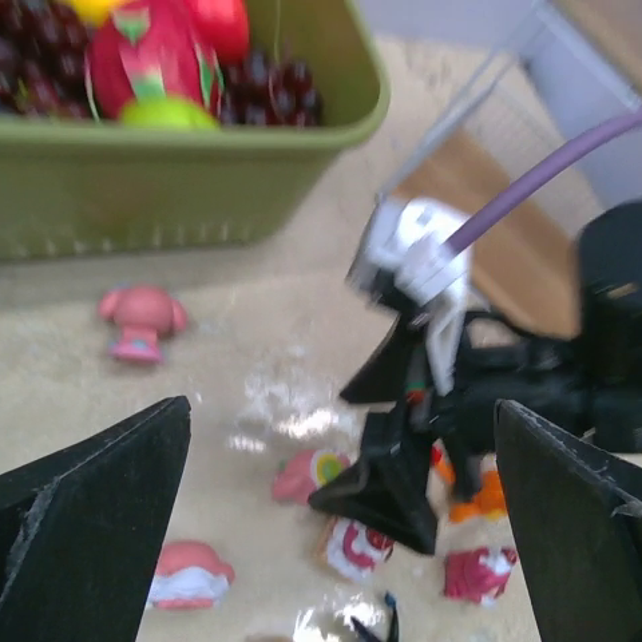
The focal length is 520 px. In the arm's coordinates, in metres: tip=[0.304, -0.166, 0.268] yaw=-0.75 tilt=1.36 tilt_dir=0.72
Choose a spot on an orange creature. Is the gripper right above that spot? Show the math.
Orange creature: at (488, 504)
Spot straight below the gripper: (188, 523)
Gap right in the image: about 0.226 m
Gap up in the image: about 0.023 m
Image right, in the arm's axes = (cos(yaw), sin(yaw)) = (cos(-0.75), sin(-0.75)) = (0.732, -0.682)
Image up, in the arm's axes = (-sin(yaw), cos(yaw)) = (0.682, 0.732)
Move = gap right * image right + gap up * image up = 0.226 * (0.732, -0.682) + 0.023 * (0.682, 0.732) = (0.181, -0.137) m
Target = tip + move = (0.304, -0.166) + (0.181, -0.137) = (0.485, -0.303) m
Distance to move = sqrt(0.181^2 + (-0.137)^2) = 0.227 m
Lined up (within 0.02 m)? 0.227 >= 0.02, so no
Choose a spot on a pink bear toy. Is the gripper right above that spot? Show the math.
Pink bear toy: at (147, 314)
Spot straight below the gripper: (188, 523)
Gap right in the image: about -0.053 m
Gap up in the image: about 0.129 m
Image right, in the arm's axes = (cos(yaw), sin(yaw)) = (cos(-0.75), sin(-0.75)) = (0.732, -0.682)
Image up, in the arm's axes = (-sin(yaw), cos(yaw)) = (0.682, 0.732)
Move = gap right * image right + gap up * image up = -0.053 * (0.732, -0.682) + 0.129 * (0.682, 0.732) = (0.049, 0.131) m
Target = tip + move = (0.304, -0.166) + (0.049, 0.131) = (0.353, -0.035) m
Distance to move = sqrt(0.049^2 + 0.131^2) = 0.140 m
Lined up (within 0.02 m)? 0.140 >= 0.02, so no
